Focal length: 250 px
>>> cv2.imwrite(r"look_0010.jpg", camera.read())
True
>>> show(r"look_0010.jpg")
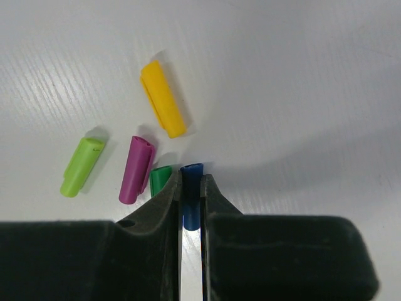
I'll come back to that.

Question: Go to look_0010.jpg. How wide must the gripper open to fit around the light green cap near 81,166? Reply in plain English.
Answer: I'd put it at 1.4 cm.

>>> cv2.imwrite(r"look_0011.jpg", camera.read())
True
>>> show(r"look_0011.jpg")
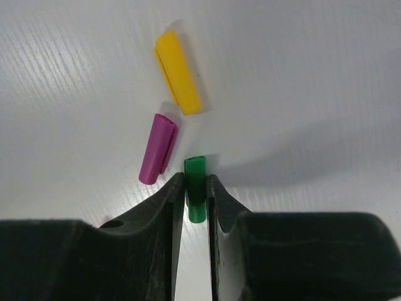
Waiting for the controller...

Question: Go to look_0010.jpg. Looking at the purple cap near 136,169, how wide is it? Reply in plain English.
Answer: It's about 1.4 cm across.

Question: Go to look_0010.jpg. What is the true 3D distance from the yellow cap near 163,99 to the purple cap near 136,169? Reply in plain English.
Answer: It comes to 4.4 cm.

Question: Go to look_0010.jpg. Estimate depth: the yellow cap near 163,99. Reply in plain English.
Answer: I'd estimate 13.3 cm.

